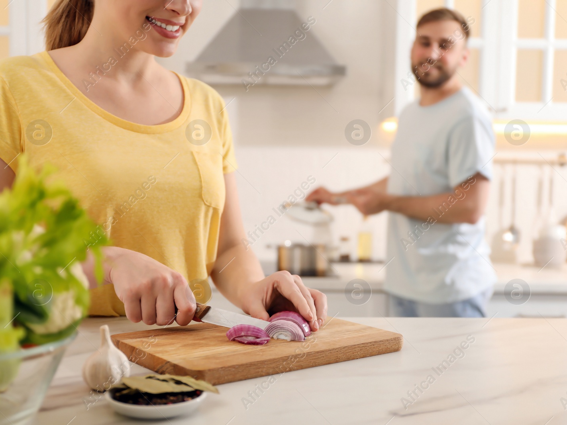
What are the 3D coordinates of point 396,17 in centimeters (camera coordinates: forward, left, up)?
(232, -50, 85)

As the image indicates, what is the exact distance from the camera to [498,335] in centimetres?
84

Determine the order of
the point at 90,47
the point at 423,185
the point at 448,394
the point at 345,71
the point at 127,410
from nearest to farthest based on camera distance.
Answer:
the point at 127,410 < the point at 448,394 < the point at 90,47 < the point at 423,185 < the point at 345,71

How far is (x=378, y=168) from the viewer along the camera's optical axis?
2.66m

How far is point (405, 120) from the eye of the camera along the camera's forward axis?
1977mm

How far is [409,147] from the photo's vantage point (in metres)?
1.89

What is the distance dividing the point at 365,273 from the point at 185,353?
1.67 metres

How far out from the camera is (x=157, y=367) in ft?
2.10

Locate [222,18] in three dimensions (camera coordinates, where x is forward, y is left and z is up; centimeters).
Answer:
(259, 30, 95)

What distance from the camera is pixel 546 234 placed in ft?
8.11

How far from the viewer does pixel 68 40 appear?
1057 mm

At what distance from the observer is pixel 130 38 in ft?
3.01

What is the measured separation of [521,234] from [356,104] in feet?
3.47

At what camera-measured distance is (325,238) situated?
2529mm

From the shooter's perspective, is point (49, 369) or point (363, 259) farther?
point (363, 259)

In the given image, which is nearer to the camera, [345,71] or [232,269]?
[232,269]

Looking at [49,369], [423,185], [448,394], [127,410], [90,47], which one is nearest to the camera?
[49,369]

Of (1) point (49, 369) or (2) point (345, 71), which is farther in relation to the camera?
(2) point (345, 71)

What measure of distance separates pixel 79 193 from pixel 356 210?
191 cm

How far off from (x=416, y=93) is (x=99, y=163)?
1698mm

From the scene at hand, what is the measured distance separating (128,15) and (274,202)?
1.78 metres

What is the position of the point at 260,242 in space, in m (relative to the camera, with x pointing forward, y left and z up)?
(2.63, 0.11, -0.15)

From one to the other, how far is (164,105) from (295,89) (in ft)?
5.48
